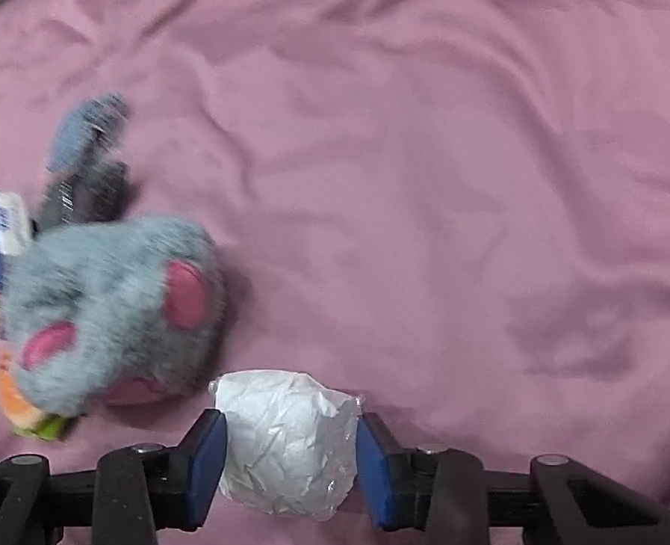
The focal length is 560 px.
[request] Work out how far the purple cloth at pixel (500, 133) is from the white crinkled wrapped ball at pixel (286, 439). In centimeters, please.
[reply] around 15.2 centimeters
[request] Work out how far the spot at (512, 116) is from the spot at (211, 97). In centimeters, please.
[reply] around 16.1 centimeters
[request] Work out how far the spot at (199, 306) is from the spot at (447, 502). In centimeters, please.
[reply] around 14.3 centimeters
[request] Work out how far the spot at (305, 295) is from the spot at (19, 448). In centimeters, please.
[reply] around 18.1 centimeters
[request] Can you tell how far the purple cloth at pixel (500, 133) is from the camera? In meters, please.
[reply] around 0.216 meters
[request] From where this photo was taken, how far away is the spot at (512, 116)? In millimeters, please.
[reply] around 218 millimeters
